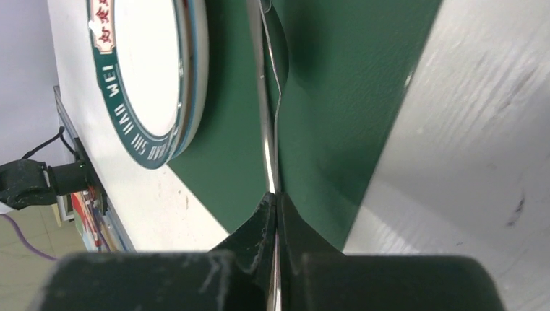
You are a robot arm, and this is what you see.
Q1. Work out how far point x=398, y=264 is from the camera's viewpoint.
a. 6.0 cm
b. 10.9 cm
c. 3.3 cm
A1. c.

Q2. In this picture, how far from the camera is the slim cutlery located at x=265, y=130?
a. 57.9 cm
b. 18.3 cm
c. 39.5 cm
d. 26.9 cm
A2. b.

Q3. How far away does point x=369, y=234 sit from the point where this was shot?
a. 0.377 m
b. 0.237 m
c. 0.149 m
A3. c.

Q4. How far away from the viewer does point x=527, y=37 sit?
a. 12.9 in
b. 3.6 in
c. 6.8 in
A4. b.

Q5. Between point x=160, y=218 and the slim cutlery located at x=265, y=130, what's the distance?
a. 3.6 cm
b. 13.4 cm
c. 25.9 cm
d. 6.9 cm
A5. c.

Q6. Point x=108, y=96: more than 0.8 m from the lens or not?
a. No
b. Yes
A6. a.

